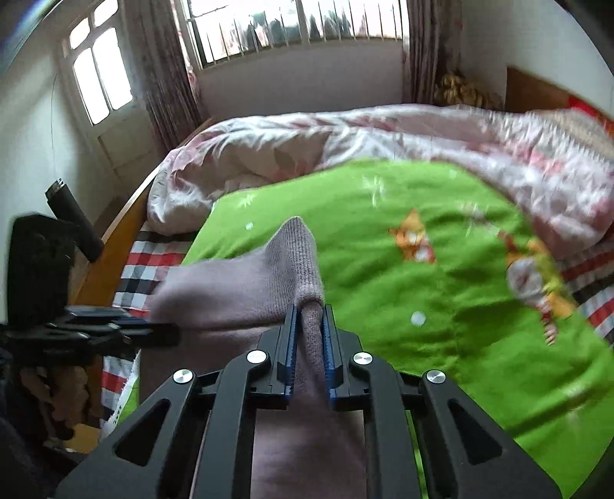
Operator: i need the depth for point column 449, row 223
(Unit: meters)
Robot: 0.200 m.
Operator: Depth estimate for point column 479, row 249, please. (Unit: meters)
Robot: 0.175 m.
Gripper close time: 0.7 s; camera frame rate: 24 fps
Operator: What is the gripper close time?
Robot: The gripper close time is 0.7 s.
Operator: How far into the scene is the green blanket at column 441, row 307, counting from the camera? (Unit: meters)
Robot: 0.153 m.
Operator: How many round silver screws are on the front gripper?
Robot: Four.
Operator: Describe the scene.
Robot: A black gripper holds a bunched-up greyish cloth above a bed covered with a bright green cartoon-print fabric. A pale floral bedcover lies bunched up behind it, and there are barred windows and dark curtains at the back. Another black device is visible at the left edge.
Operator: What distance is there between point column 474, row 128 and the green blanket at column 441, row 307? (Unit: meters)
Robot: 0.925 m.
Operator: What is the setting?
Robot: It is a bedroom, with the camera looking over a bed.
